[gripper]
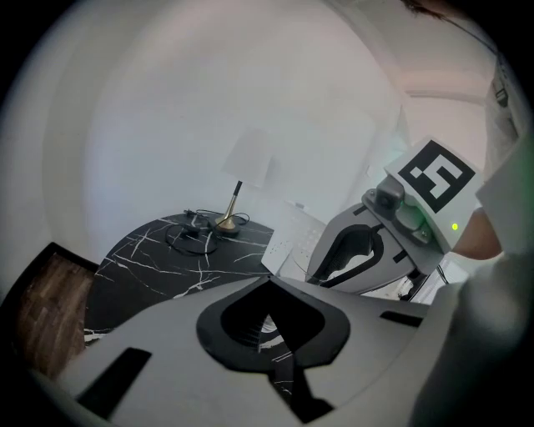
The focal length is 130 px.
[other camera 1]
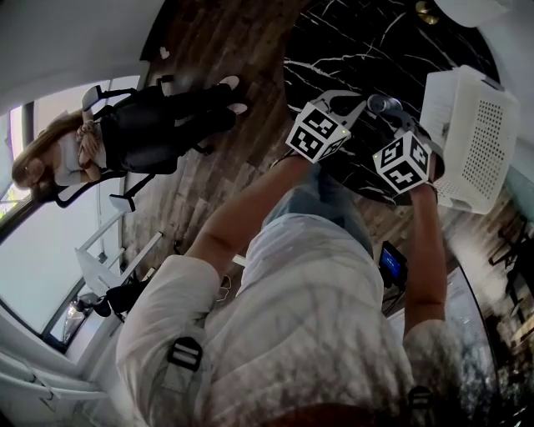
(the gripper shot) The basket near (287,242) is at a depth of 328 mm.
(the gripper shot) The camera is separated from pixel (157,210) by 502 mm.
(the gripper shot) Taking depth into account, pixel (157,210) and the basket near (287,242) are 628 mm apart.
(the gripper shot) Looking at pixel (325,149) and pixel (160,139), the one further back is pixel (325,149).
